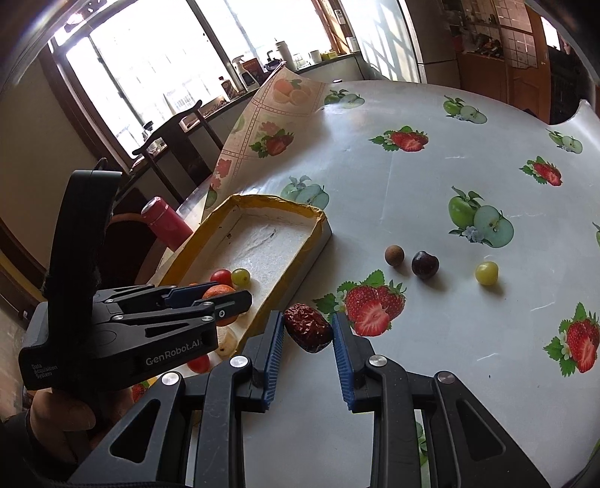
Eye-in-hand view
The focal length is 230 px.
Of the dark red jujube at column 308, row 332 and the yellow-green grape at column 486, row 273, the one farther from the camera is the yellow-green grape.
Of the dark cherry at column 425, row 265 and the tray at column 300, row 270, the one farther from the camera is the tray.
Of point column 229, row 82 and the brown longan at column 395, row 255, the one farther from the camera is point column 229, row 82.
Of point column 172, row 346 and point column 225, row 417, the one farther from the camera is point column 172, row 346.
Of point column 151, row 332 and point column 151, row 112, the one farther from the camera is point column 151, row 112.
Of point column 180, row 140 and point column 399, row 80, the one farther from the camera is point column 399, row 80.
